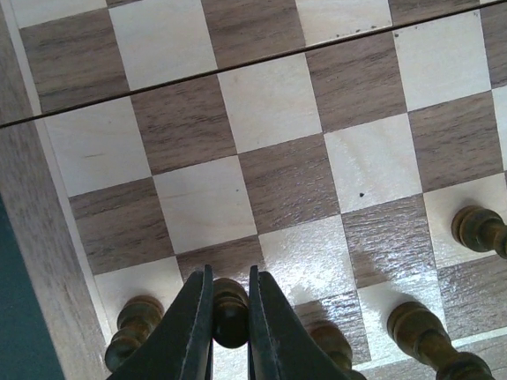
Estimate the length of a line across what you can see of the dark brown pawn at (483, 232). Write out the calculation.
Actual size: about 1.5 cm
Endpoints: (478, 252), (489, 210)
Apparent size = sqrt((489 - 478)^2 + (252 - 210)^2) = 43 px
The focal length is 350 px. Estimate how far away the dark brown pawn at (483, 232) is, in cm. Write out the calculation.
Distance = focal length * actual size / apparent size = 350 * 1.5 / 43 = 12.2 cm
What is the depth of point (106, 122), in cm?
11.8
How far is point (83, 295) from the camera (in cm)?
12.5
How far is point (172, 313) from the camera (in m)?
0.067
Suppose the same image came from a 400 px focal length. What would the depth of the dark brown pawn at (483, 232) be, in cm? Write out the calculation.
Distance = focal length * actual size / apparent size = 400 * 1.5 / 43 = 14.0 cm
